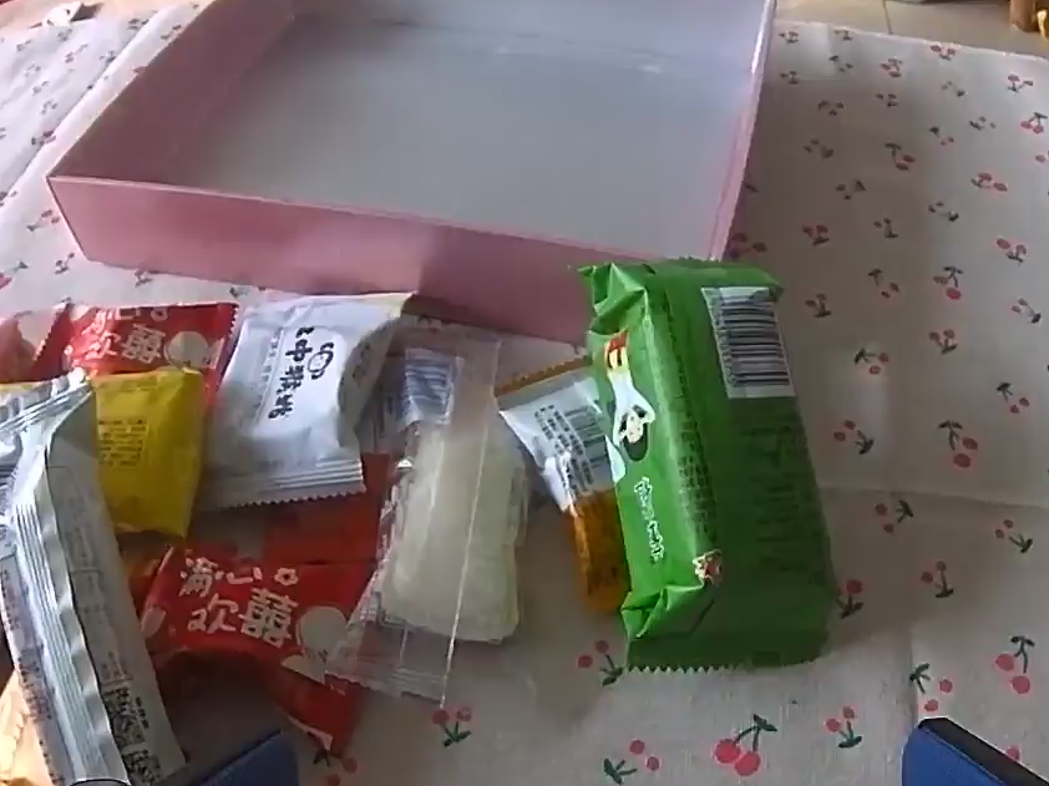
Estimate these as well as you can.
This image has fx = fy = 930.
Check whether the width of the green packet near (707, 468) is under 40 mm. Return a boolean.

false

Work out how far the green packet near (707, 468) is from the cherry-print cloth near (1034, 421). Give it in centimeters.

Looks like 14.7 cm.

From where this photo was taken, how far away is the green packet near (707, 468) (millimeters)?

223 mm.

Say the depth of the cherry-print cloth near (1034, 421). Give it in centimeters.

Roughly 29.7 cm.

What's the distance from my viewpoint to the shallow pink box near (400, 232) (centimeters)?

That's 27.9 cm.

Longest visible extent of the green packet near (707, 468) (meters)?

It measures roughly 0.108 m.

